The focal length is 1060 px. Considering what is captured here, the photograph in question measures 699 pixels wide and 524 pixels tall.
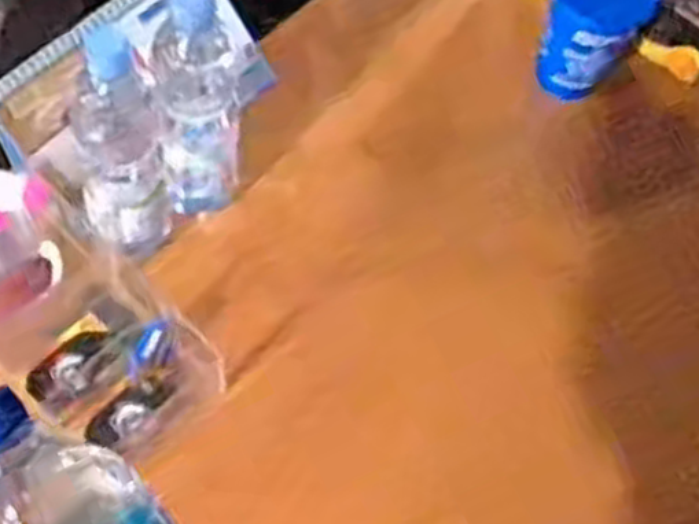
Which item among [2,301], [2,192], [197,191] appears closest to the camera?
[2,192]

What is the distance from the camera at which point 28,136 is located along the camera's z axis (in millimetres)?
859

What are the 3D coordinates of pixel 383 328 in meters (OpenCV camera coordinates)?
(0.029, 0.059, 0.946)

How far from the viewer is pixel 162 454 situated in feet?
2.91

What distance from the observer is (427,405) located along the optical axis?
3.095 feet

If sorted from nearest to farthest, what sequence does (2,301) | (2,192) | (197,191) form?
1. (2,192)
2. (2,301)
3. (197,191)

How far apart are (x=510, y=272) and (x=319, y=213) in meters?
0.17

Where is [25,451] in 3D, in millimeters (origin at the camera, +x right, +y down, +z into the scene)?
(-121, 71, 384)

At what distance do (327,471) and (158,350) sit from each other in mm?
209

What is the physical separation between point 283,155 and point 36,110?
221 millimetres

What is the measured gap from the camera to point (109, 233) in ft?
2.78

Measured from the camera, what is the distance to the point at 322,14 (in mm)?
1066

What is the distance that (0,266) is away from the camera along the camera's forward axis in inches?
31.37

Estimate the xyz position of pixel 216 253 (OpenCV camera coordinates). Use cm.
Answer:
(-11.8, -0.8, 92.8)

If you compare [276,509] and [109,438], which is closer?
[109,438]

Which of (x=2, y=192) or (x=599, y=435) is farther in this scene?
(x=599, y=435)

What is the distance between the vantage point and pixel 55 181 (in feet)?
2.88

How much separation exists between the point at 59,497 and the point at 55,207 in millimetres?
531

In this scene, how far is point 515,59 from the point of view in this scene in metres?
1.12

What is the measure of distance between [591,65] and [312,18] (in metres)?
0.27

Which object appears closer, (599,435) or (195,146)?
(195,146)

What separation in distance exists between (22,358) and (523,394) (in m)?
0.43

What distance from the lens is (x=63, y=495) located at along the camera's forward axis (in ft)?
1.26
